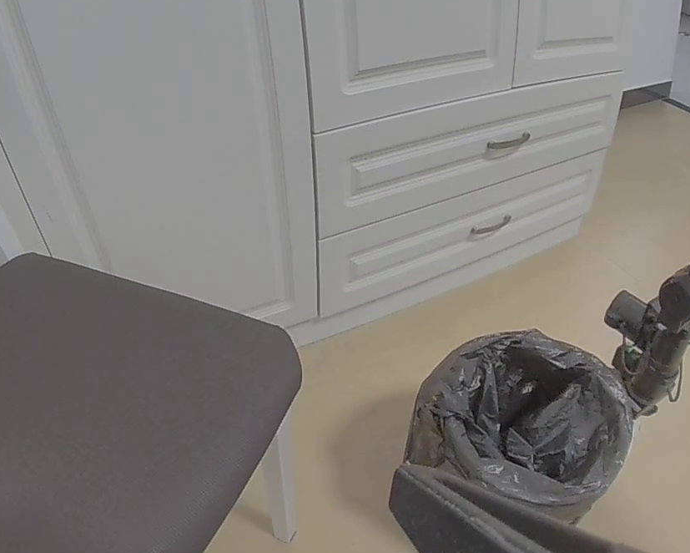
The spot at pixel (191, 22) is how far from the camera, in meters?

approximately 0.428 meters

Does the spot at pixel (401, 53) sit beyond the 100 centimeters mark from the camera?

no

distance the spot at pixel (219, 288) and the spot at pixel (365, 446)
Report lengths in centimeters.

approximately 36.2 centimeters

